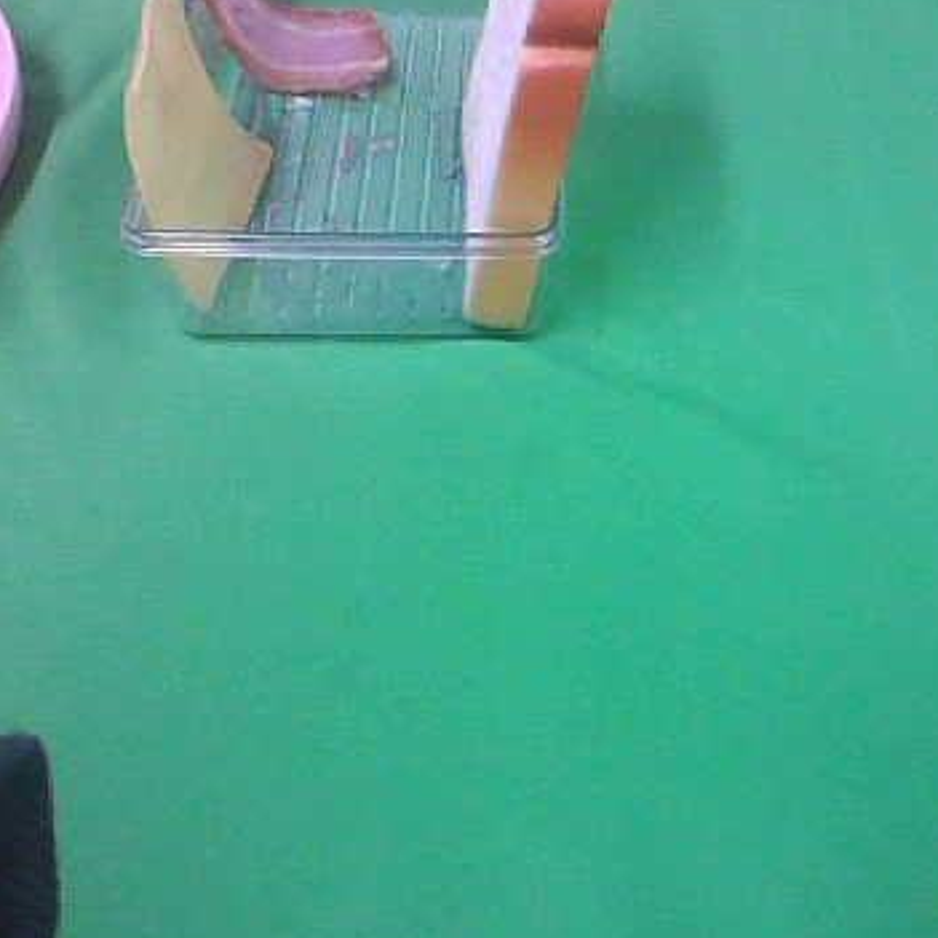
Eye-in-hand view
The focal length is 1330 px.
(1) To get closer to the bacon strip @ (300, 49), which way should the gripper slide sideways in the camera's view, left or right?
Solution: left
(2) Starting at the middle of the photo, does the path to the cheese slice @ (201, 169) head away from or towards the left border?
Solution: towards
